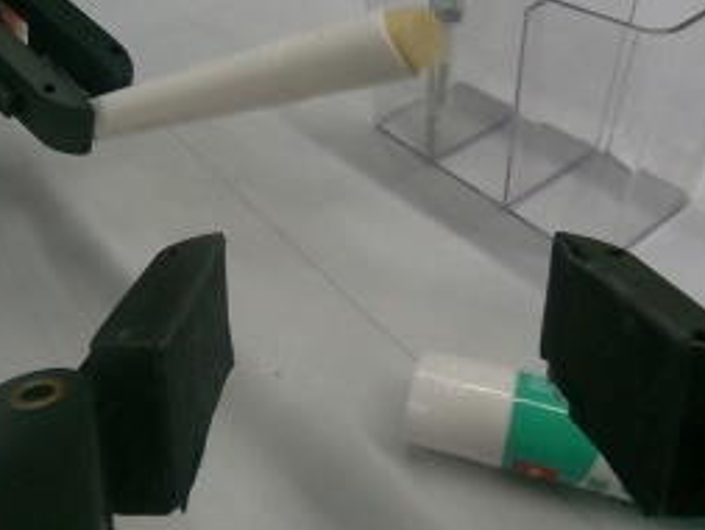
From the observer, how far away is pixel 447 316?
0.661 feet

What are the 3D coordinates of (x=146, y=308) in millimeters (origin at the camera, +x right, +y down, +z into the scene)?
(-26, 5, 76)

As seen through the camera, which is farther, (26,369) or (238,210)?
(238,210)

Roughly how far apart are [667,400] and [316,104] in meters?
0.254

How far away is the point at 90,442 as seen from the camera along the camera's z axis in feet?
0.195

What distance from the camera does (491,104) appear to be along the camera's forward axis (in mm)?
209

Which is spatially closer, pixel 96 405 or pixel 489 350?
pixel 96 405

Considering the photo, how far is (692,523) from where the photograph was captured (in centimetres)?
15.1

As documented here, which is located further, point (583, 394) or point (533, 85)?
point (533, 85)

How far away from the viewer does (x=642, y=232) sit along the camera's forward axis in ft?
0.708

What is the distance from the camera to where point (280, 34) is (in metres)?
0.363

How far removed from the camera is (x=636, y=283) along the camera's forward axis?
8.4 centimetres

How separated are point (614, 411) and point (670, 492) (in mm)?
12

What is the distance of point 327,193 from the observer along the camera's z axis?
0.251 meters

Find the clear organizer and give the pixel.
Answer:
(580, 79)

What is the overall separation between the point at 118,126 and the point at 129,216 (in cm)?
9.8

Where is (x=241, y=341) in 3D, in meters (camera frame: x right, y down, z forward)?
(-0.037, 0.025, 0.201)

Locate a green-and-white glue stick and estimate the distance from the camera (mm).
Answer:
(502,436), 150 mm

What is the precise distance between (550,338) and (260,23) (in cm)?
33.3
